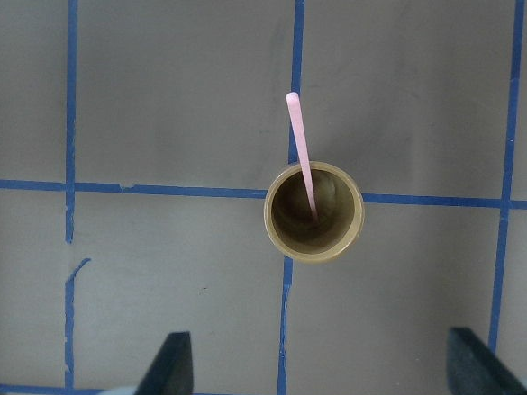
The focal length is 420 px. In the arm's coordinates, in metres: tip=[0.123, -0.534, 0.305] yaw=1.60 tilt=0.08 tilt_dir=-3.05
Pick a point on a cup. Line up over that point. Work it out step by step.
Cup: at (311, 241)
Going straight down, the gripper lands at: (302, 256)
Gap right in the picture ≈ 0.009 m
Gap up in the picture ≈ 0.004 m
Picture right, in the arm's axes = (cos(yaw), sin(yaw)) = (cos(1.60), sin(1.60)) = (-0.029, 1.000)
Picture up, in the arm's axes = (-sin(yaw), cos(yaw)) = (-1.000, -0.029)
Move = gap right * picture right + gap up * picture up = 0.009 * (-0.029, 1.000) + 0.004 * (-1.000, -0.029) = (-0.004, 0.009) m
Goal = tip + move = (0.123, -0.534) + (-0.004, 0.009) = (0.119, -0.525) m
Length of the move = sqrt((-0.004)^2 + 0.009^2) = 0.010 m
Already lined up (within 0.02 m)? 0.010 < 0.02, so yes
